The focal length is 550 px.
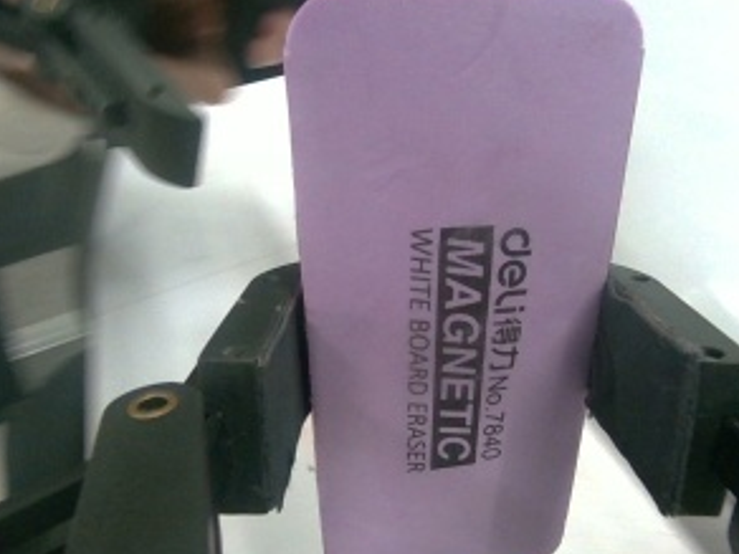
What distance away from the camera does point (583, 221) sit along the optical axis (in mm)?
79

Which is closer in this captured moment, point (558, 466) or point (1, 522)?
point (1, 522)

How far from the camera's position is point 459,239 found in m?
0.08

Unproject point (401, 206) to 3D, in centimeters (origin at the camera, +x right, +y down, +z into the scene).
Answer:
(0.5, -1.0, 7.6)

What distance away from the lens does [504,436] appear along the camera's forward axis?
0.299ft

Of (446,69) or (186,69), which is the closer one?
(446,69)

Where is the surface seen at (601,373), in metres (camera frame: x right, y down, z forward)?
(0.037, 0.015, 0.086)

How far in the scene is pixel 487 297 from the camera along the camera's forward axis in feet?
0.27

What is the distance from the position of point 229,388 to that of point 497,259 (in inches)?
1.62

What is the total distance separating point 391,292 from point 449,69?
32mm

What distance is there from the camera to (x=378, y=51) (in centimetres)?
6.9

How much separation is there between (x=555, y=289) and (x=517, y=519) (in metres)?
0.04

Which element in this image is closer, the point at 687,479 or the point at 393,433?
the point at 687,479

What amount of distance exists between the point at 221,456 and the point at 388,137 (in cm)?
4.7

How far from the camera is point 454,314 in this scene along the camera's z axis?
0.274ft

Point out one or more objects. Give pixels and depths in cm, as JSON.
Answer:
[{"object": "purple eraser", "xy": [459, 274], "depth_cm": 8.1}]

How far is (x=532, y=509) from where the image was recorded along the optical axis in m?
0.10

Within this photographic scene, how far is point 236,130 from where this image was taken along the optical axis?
0.46 metres
